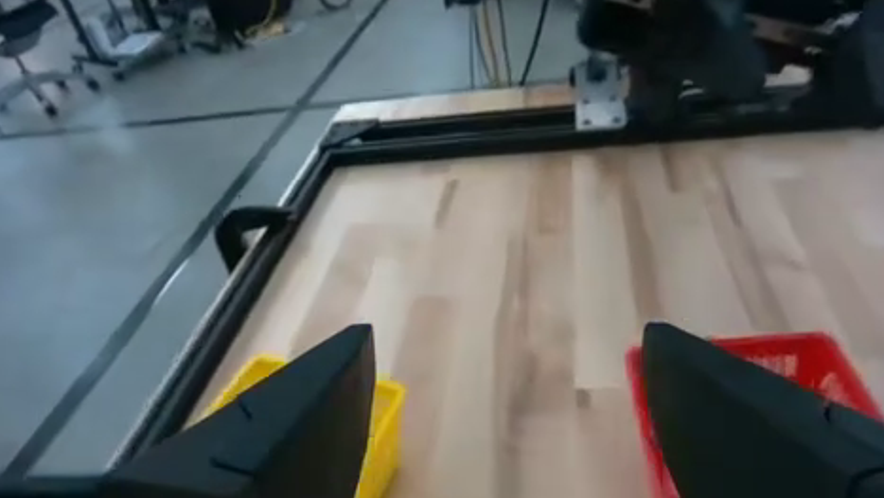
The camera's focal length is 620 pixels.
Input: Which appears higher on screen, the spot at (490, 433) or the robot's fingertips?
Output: the robot's fingertips
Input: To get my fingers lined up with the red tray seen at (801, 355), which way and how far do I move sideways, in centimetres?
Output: 17.8 right
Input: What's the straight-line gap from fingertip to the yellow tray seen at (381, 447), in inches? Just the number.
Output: 10.0
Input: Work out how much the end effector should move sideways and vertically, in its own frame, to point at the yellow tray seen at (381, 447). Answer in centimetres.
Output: 5.2 left / 16.9 down
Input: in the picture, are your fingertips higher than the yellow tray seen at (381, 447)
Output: yes
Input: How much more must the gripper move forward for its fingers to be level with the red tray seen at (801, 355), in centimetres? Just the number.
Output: 19.6
